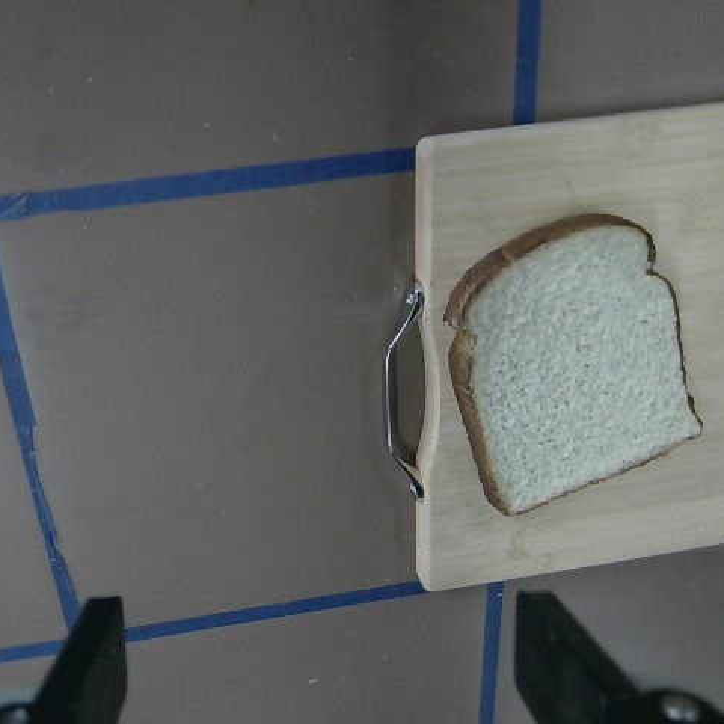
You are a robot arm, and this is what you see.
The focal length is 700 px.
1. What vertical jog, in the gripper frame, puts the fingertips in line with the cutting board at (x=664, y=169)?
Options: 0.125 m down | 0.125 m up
0.125 m up
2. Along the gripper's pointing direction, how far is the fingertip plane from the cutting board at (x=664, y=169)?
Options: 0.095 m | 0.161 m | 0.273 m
0.161 m
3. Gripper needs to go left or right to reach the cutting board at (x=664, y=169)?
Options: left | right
right
